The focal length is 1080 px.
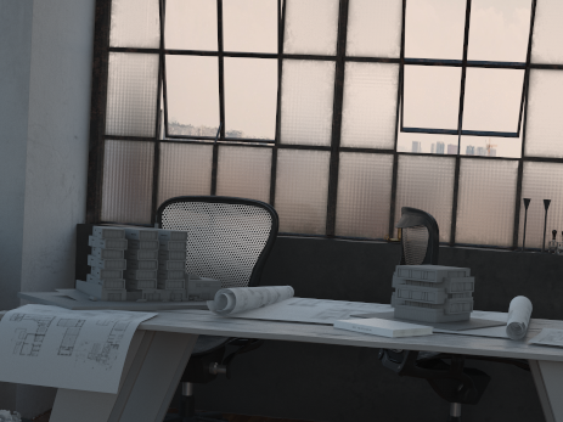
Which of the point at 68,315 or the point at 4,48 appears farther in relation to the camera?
the point at 4,48

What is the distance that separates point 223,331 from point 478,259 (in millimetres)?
2353

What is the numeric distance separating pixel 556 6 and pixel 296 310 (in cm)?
241

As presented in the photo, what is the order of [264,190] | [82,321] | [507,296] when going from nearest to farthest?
[82,321], [507,296], [264,190]

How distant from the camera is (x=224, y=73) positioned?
556cm

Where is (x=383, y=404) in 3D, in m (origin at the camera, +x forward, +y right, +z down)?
(5.24, 0.50, 0.95)

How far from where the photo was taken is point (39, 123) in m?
4.92

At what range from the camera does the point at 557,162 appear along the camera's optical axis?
5.26 m

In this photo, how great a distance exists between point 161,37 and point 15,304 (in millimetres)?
1597

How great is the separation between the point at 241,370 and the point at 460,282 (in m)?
1.99

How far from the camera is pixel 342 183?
5.43 meters

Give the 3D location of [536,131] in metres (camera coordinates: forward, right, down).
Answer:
(5.28, 1.25, -0.39)

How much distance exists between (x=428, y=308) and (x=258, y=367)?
6.37 ft

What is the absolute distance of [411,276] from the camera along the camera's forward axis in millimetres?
3600

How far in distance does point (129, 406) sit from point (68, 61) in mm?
1970

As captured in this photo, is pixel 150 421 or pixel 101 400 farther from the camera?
pixel 150 421

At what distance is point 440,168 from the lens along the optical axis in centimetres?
535

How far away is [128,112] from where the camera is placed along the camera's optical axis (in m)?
5.60

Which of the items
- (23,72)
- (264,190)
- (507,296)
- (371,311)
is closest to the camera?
(371,311)

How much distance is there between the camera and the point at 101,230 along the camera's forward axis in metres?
3.60

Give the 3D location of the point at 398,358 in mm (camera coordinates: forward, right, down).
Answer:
(4367, 476, 601)

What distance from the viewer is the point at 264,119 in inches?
221

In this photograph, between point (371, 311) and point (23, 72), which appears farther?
point (23, 72)
